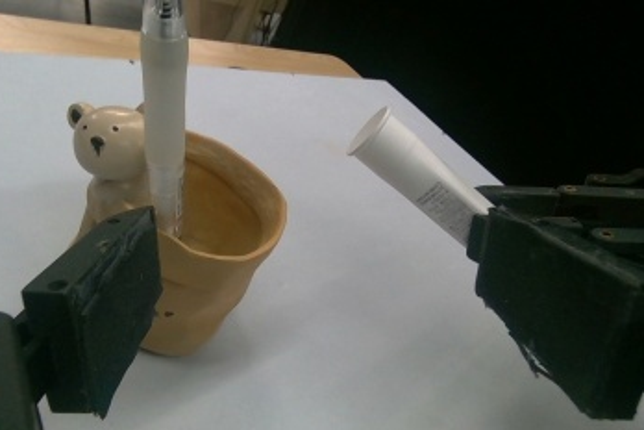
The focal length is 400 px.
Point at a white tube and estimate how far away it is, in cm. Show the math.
Pixel: (387, 147)
Edges: (405, 196), (437, 157)
Size in pixels = √((437 − 405)² + (196 − 157)²) = 50 px
True size ≈ 2.1 cm
Depth = focal length × true size ÷ size in pixels = 400 × 2.1 ÷ 50 = 16.8 cm
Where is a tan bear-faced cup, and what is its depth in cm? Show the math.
Pixel: (235, 202)
Edges: (188, 352), (242, 157)
Size in pixels = √((242 − 188)² + (352 − 157)²) = 202 px
True size ≈ 9.2 cm
Depth = focal length × true size ÷ size in pixels = 400 × 9.2 ÷ 202 = 18.2 cm
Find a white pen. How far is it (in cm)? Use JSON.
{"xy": [163, 34], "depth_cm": 9.3}
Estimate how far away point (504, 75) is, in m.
1.011
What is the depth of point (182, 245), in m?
0.138
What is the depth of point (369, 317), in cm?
26.0
